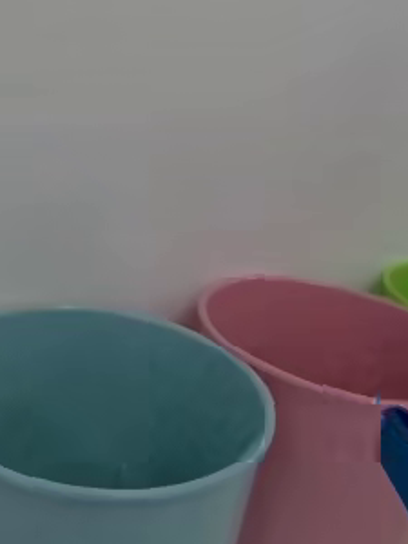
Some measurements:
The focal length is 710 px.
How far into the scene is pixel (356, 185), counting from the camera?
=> 51.6 cm
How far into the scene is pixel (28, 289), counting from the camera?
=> 39.4 cm
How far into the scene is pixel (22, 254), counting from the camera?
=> 38.5 cm
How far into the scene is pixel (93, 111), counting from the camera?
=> 37.9 cm
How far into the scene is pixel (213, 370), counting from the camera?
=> 38.2 cm
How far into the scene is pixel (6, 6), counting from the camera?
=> 33.3 cm
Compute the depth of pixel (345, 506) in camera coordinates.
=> 38.1 cm
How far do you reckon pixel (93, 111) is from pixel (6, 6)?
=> 7.2 cm
